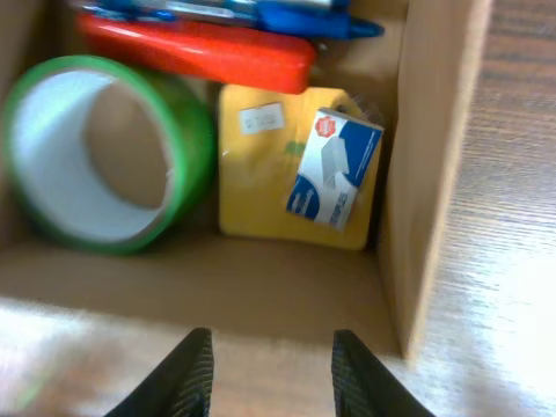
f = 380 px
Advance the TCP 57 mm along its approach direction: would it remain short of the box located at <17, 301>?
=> nope
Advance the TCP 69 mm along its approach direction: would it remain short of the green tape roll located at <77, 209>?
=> yep
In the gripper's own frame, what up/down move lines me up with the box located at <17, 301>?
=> down: 2.1 cm
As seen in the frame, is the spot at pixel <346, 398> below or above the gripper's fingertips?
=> below
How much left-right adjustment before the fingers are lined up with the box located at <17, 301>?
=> left: 9.8 cm
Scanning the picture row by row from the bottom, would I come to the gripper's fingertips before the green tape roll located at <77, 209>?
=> yep
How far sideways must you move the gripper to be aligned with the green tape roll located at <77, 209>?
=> left: 10.4 cm
